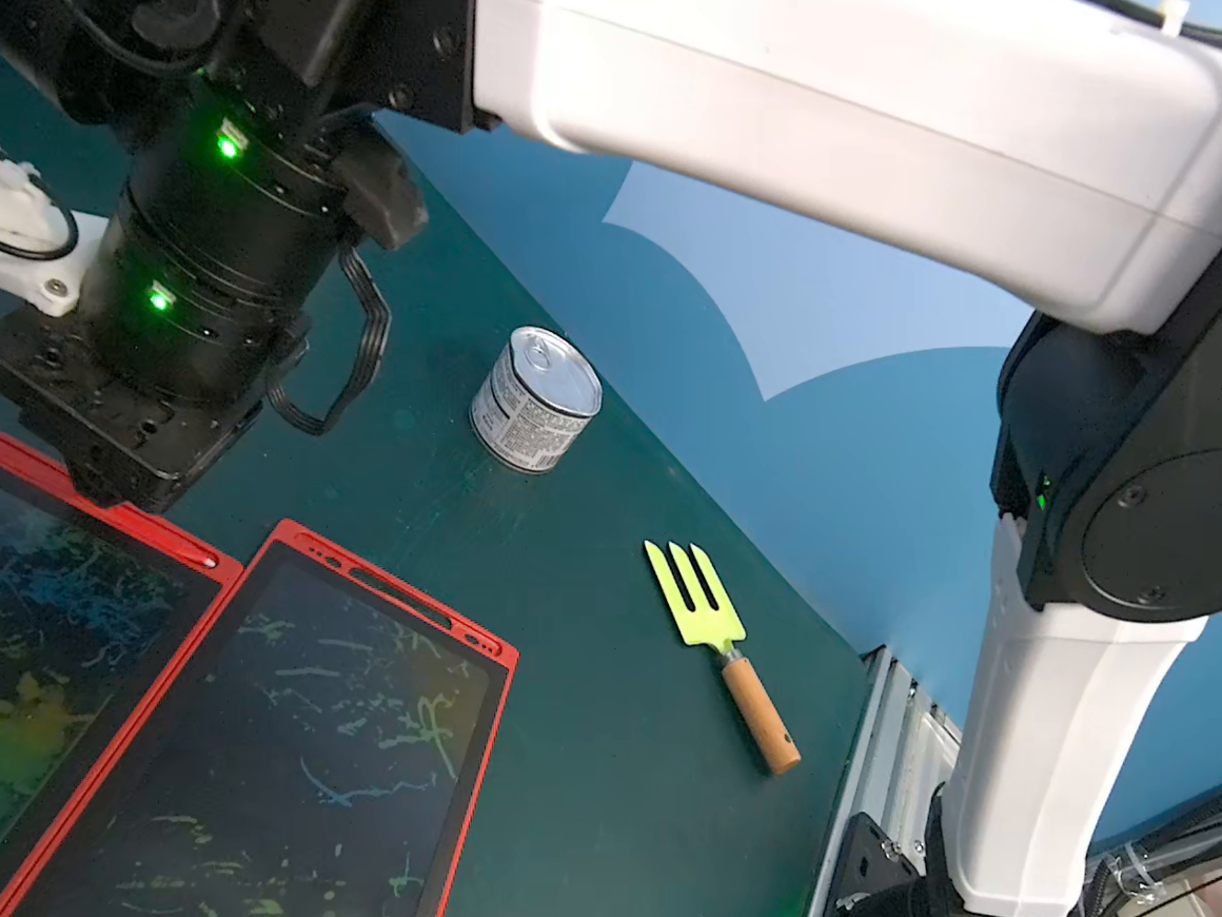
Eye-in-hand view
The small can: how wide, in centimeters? Probably around 6.7 cm.
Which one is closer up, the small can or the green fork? Should be the small can.
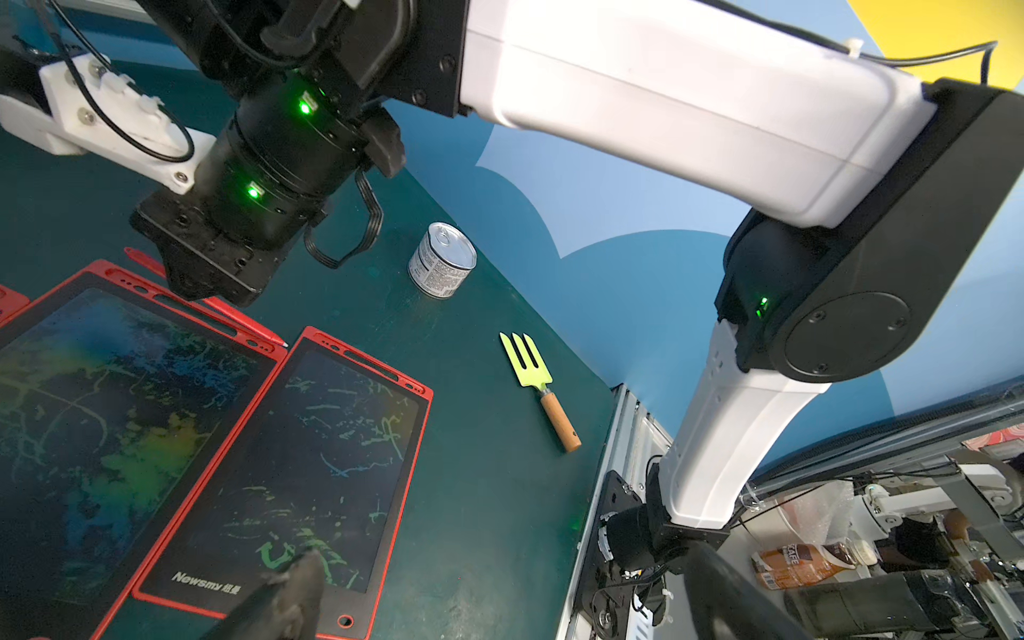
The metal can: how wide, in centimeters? Probably around 6.9 cm.
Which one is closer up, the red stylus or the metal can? Should be the red stylus.
